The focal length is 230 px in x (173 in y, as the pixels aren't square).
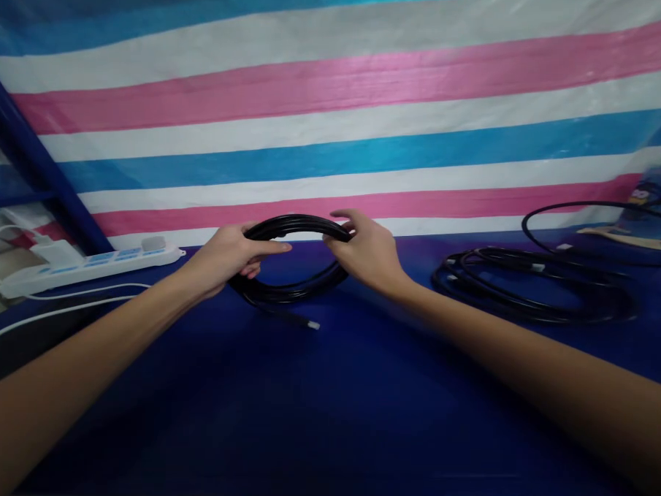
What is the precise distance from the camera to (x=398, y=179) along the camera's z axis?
17.69 inches

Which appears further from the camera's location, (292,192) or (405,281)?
(292,192)

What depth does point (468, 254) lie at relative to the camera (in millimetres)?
354

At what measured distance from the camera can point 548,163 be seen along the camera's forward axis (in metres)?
0.437

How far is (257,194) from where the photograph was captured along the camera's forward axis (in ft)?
1.456

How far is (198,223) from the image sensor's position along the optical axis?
0.467m

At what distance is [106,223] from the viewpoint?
435mm

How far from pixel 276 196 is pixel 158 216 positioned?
26.2 cm

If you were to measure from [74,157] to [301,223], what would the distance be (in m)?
0.477

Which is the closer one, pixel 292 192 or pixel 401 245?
pixel 292 192

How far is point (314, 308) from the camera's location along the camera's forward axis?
10.99 inches

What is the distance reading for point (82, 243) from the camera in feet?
1.310

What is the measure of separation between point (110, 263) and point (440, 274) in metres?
0.504

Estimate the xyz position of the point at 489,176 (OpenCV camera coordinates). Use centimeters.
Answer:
(27.7, -16.9, 44.3)

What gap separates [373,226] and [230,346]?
0.763ft

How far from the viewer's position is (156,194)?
1.347 feet

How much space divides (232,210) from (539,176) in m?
0.566

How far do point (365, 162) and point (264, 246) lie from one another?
0.326 meters

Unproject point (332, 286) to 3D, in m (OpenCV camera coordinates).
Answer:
(0.001, 0.065, 0.303)

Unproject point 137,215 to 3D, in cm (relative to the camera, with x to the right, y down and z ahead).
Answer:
(-41.0, -9.1, 43.4)

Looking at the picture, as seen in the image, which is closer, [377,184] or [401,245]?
[377,184]

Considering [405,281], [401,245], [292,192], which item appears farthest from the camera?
[401,245]

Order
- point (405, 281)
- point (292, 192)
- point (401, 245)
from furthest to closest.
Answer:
point (401, 245), point (292, 192), point (405, 281)
